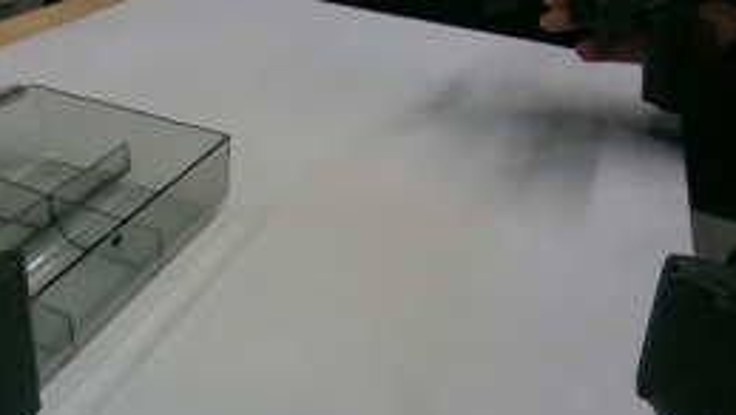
nearer to lens (the spot at (399, 331) / the spot at (12, 49)) = The spot at (399, 331)
the spot at (518, 140) farther than the spot at (237, 368) by = 20 centimeters
the spot at (24, 58) camera distance = 45 centimeters
the spot at (518, 140) ↔ the spot at (726, 126) distance = 13 centimeters
sensor-to-spot at (495, 234) distance = 34 centimeters
the spot at (726, 126) camera depth = 44 centimeters
distance the spot at (399, 331) to the spot at (24, 58) = 38 centimeters
